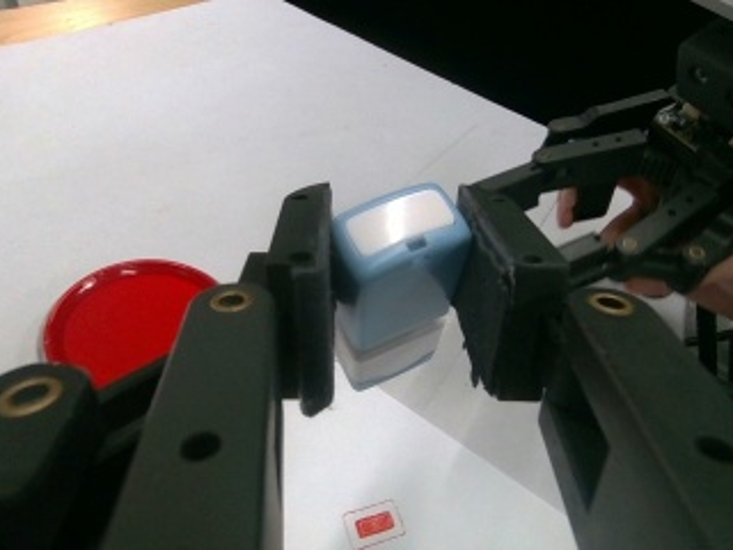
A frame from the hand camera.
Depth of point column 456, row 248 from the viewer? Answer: 9.7 cm
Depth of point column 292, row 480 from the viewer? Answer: 19.2 cm
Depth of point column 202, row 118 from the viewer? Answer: 35.1 cm
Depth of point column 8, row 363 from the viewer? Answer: 19.8 cm
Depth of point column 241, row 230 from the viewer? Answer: 28.2 cm
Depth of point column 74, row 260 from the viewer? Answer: 24.0 cm
